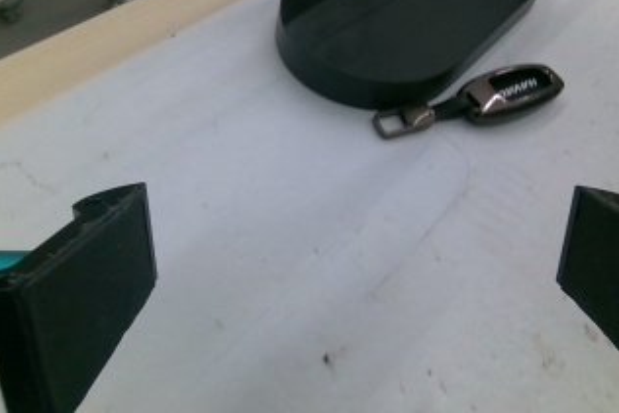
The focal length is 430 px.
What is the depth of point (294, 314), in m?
0.222
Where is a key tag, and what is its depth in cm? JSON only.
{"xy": [510, 89], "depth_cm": 30.5}
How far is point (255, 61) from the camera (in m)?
0.324
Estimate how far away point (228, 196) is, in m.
0.257
